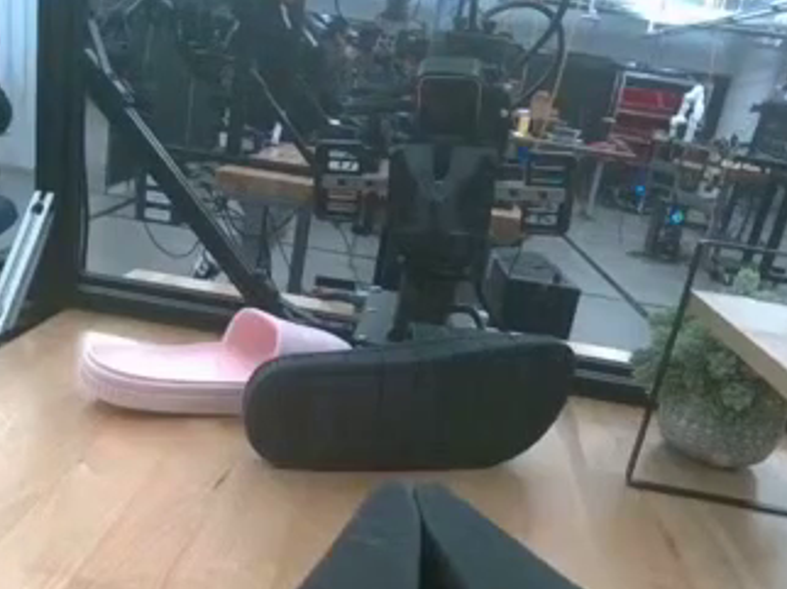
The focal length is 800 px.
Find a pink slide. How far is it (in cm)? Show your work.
Position in the image: (140, 375)
Edge pixels: (83, 386), (346, 344)
Size in pixels = √((346 − 83)² + (386 − 344)²) = 266 px
Actual size ≈ 19.3 cm
Depth = focal length × actual size ÷ size in pixels = 800 × 19.3 ÷ 266 = 58.0 cm
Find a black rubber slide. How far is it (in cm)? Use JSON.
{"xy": [421, 406], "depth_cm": 52.4}
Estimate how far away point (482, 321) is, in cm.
78.0
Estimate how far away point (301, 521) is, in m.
0.469
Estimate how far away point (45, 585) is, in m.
0.379
